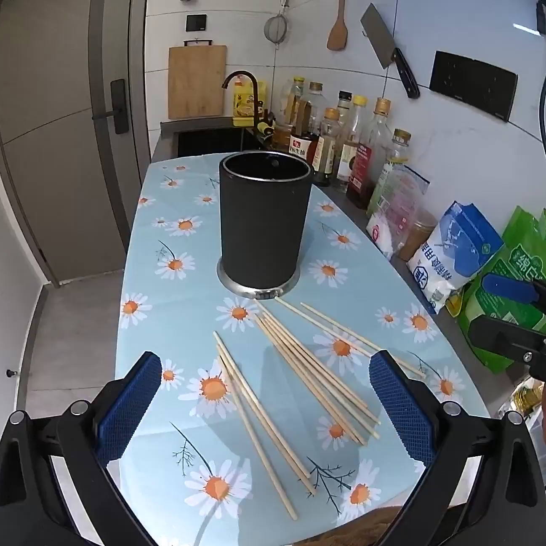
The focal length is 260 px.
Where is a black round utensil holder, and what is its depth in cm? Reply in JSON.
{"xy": [265, 189], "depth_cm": 24.2}
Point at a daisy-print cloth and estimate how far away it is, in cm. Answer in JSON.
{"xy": [194, 479], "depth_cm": 18.3}
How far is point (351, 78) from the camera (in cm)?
50.2
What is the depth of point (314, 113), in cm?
57.3
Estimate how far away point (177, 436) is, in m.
0.211
